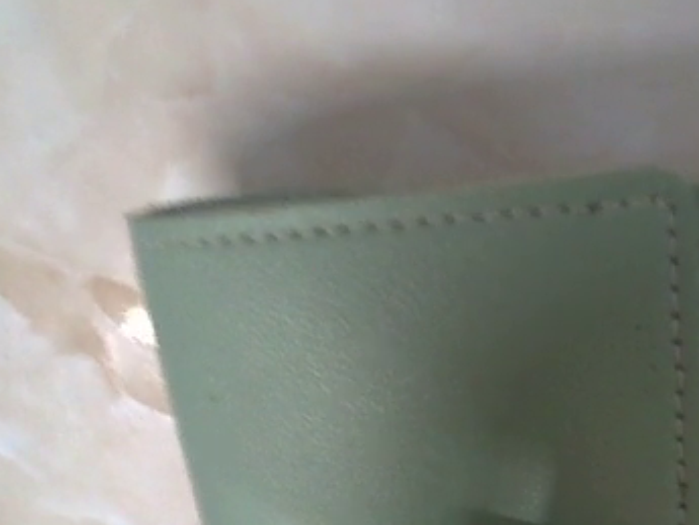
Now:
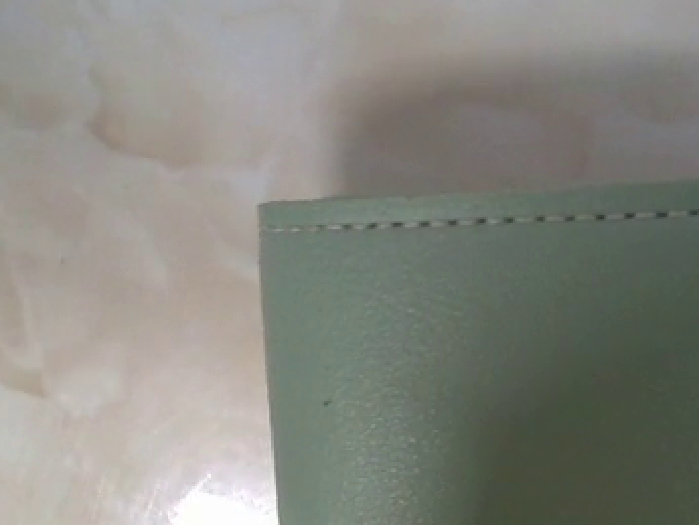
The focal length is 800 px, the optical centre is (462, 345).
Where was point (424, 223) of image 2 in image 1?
moved
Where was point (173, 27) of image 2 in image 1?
out of view
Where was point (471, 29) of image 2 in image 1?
out of view
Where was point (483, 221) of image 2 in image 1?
moved
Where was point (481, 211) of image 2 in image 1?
moved
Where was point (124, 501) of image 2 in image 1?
out of view
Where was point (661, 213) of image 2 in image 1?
moved
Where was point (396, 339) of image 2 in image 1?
moved
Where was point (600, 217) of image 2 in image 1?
moved
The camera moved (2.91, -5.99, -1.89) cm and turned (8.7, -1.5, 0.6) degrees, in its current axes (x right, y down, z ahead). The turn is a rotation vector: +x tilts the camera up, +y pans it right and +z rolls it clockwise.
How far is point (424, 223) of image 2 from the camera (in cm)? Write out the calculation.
In image 1: it moved, so can't triangulate
Depth by eye ≈ 8.6 cm
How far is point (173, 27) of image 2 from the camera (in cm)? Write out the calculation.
In image 1: out of view, so can't triangulate
Depth by eye ≈ 11.1 cm
